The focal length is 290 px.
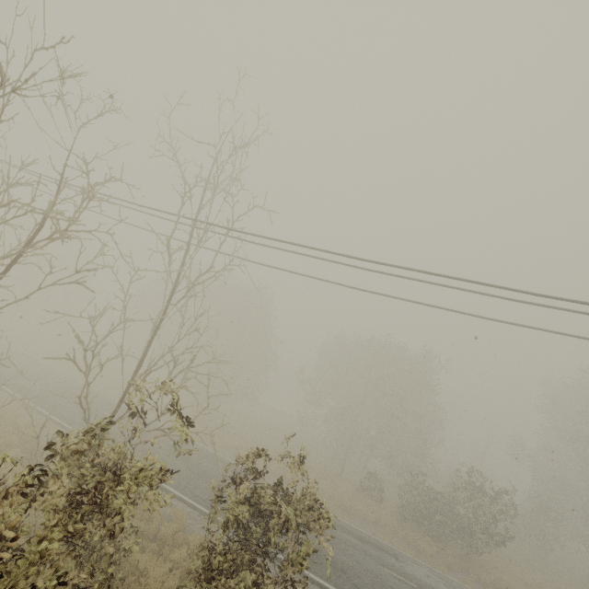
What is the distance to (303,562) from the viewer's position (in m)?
6.35

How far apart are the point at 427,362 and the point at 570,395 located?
1582 centimetres

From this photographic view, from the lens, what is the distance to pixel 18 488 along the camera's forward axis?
10.6 ft

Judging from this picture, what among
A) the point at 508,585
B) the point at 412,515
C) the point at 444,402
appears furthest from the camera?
the point at 444,402

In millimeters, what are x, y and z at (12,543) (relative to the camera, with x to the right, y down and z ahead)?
(-2759, 2435, 2881)

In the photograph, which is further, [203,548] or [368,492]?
[368,492]

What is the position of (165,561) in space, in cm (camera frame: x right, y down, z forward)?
(-423, 874, 963)

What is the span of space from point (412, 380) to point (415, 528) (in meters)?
13.7

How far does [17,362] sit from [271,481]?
72.6 ft

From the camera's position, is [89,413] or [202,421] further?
[202,421]

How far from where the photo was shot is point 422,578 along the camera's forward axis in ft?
48.2

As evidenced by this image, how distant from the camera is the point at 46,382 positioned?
70.5ft

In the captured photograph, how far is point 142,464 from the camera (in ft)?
15.4

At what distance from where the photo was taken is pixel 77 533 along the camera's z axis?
167 inches

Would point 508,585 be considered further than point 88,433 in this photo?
Yes

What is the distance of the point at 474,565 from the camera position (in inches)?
718

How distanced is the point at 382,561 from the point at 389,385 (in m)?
20.0

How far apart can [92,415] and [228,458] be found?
9520 millimetres

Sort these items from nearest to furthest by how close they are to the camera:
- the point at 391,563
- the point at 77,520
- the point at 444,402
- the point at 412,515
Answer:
the point at 77,520, the point at 391,563, the point at 412,515, the point at 444,402

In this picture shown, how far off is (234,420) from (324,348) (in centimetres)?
1433
